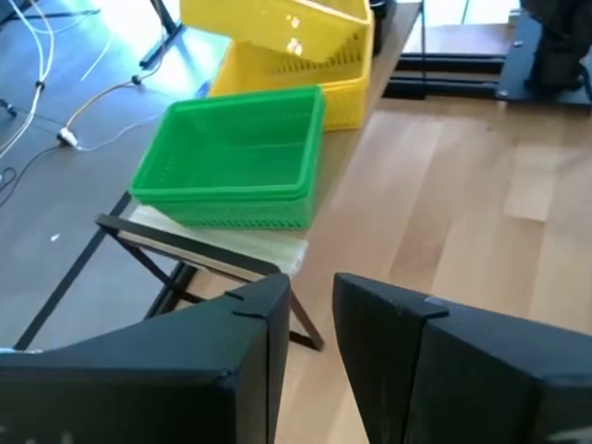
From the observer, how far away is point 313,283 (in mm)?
497

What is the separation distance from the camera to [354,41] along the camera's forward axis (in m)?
0.40

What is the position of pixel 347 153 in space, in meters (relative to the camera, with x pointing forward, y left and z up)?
(0.382, -0.048, 0.065)

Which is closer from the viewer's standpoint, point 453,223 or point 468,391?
point 468,391

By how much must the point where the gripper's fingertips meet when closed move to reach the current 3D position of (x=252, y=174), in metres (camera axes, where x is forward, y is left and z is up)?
(0.281, 0.048, 0.066)

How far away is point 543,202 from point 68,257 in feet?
5.39

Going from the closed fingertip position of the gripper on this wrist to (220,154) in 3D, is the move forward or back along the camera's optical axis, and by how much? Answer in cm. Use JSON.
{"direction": "forward", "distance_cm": 30.3}

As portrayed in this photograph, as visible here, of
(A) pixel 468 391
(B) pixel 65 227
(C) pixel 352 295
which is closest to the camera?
(A) pixel 468 391

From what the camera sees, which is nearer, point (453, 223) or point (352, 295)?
point (352, 295)

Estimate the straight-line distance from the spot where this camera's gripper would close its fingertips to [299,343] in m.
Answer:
0.36

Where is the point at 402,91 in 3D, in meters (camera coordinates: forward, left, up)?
(0.672, -0.176, 0.216)

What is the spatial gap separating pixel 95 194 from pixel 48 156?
0.50 meters

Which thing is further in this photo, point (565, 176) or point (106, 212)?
point (106, 212)

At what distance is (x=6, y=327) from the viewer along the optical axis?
4.709 ft

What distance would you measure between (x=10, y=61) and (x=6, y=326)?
2171 mm

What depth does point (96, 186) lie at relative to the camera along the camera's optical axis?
1777 millimetres

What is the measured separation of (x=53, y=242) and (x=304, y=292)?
5.072 feet

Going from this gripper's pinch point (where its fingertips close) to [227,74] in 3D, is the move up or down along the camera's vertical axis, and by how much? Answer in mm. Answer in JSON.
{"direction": "up", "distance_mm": 181}

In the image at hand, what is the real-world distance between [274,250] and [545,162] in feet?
1.29

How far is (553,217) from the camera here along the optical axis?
464mm

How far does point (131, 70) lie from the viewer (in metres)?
2.29

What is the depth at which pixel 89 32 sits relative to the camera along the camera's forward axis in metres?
2.73

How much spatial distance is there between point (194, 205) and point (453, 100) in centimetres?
47.8

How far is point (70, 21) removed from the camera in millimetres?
2911

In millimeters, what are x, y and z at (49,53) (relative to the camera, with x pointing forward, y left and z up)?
(2633, 1690, 1157)

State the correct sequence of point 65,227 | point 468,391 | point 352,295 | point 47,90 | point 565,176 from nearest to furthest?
point 468,391 < point 352,295 < point 565,176 < point 65,227 < point 47,90

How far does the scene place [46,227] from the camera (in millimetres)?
1693
